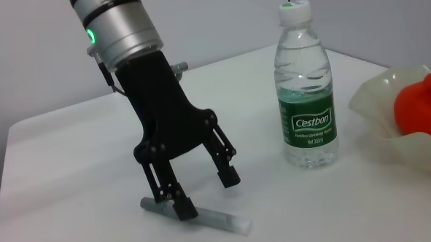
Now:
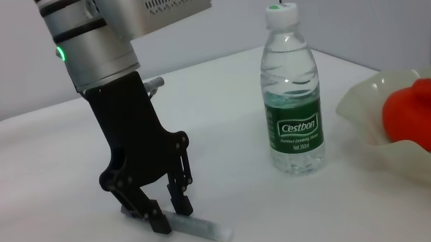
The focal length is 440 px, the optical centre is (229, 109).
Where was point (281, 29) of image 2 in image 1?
[295, 26]
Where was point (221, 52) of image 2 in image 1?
[232, 53]
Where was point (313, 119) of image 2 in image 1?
[327, 113]
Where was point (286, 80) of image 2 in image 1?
[300, 76]
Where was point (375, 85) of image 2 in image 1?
[386, 81]
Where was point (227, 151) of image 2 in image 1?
[241, 148]
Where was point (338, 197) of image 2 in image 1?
[352, 189]
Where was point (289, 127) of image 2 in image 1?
[303, 121]
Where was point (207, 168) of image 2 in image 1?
hidden
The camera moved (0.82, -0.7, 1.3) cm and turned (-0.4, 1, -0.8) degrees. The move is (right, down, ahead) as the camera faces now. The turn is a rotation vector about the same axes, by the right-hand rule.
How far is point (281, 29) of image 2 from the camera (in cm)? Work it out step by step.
Same point in image 1: (295, 26)
Lens distortion: small
With the camera's turn undone = (295, 26) rotated by (0.4, -1, 0.8) degrees = (288, 24)
Disparity in x = 288 - 281 = 7 px, too small to triangulate
Depth ≈ 42.8 cm
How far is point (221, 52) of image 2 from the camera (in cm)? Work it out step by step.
Same point in image 1: (232, 53)
Lens distortion: small
With the camera's turn undone = (232, 53) rotated by (0.4, -1, 0.8) degrees = (225, 50)
Disparity in x = 225 - 221 = 4 px, too small to triangulate
Depth ≈ 92.9 cm
